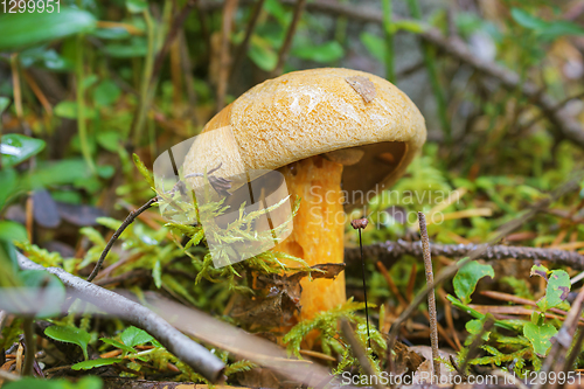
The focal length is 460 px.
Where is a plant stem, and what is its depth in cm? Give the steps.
Pixel: (430, 296)
Opposite edges: (422, 213), (438, 381)
Size in pixels = √((438 − 422)² + (381 − 213)²) = 169 px
True size ≈ 5.1 cm
Depth = focal length × true size / size in pixels = 460 × 5.1 / 169 = 13.9 cm
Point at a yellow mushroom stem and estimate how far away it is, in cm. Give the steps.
Pixel: (317, 229)
Opposite edges: (313, 157), (320, 311)
Size in pixels = √((320 − 313)² + (311 − 157)²) = 154 px
True size ≈ 5.8 cm
Depth = focal length × true size / size in pixels = 460 × 5.8 / 154 = 17.3 cm
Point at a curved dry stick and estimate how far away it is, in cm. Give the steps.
Pixel: (139, 320)
Opposite edges: (18, 255), (223, 369)
Size in pixels = √((223 − 18)² + (369 − 255)²) = 235 px
True size ≈ 6.2 cm
Depth = focal length × true size / size in pixels = 460 × 6.2 / 235 = 12.1 cm
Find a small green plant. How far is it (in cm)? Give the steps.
Pixel: (528, 330)
Opposite edges: (449, 300), (555, 334)
Size in pixels = √((555 − 449)² + (334 − 300)²) = 111 px
True size ≈ 3.7 cm
Depth = focal length × true size / size in pixels = 460 × 3.7 / 111 = 15.3 cm
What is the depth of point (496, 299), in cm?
19.5
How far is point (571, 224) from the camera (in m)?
0.223
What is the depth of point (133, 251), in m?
0.207
